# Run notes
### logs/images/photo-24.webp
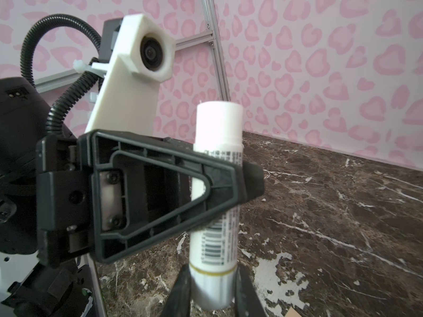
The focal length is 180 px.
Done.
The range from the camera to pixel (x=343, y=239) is 35.5 centimetres.
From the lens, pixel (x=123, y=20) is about 11.4 centimetres away.
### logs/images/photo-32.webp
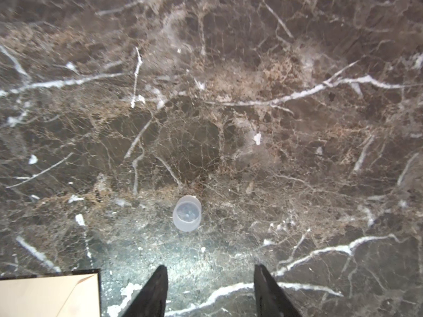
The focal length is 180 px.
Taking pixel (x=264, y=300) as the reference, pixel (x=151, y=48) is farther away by 10.0 centimetres.
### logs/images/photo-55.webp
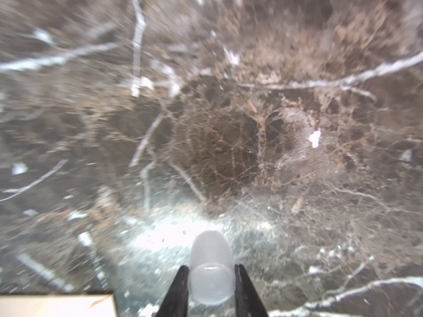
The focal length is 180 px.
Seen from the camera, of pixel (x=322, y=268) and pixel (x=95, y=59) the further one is pixel (x=322, y=268).
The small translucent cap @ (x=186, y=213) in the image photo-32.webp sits 16.0 centimetres from the camera.
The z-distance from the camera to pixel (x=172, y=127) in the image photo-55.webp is 12.5 centimetres.
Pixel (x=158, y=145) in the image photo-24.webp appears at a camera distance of 8.5 centimetres.
